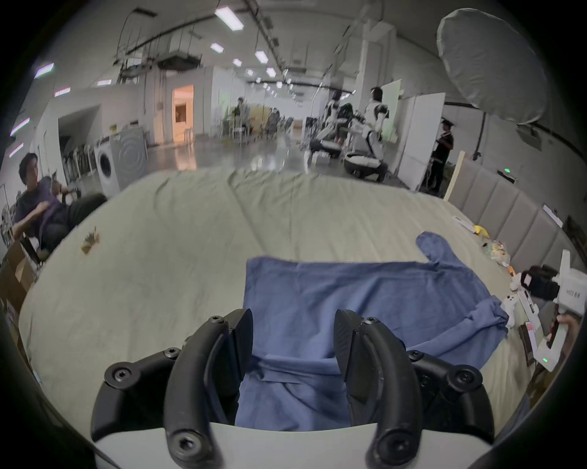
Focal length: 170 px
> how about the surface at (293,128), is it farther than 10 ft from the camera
Yes.
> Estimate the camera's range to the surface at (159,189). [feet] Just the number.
2.0
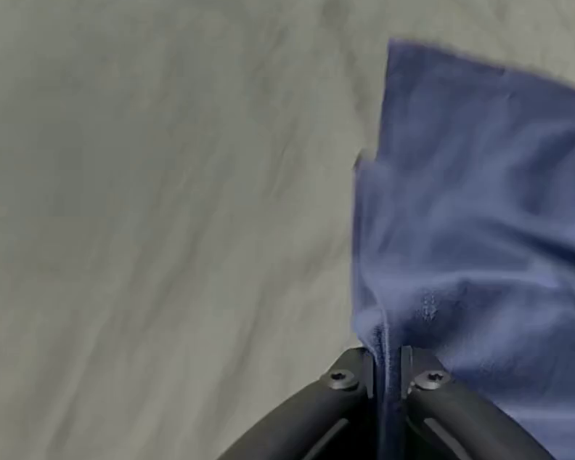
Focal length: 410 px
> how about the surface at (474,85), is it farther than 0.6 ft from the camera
Yes.
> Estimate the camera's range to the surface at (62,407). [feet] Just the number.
0.6
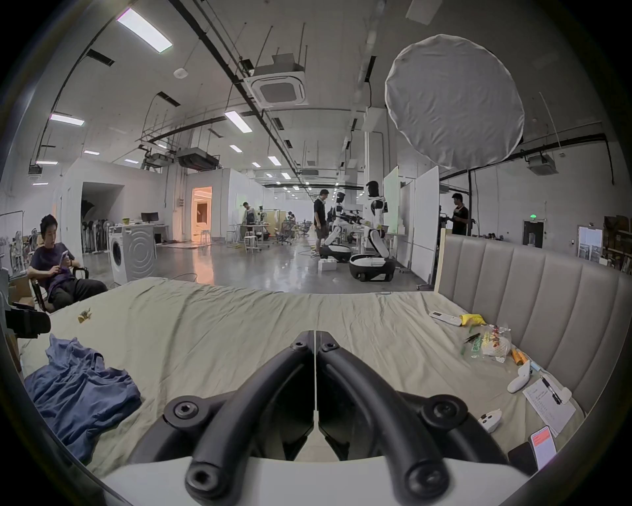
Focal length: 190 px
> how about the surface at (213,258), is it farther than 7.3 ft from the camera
Yes.
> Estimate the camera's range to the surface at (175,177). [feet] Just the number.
18.0
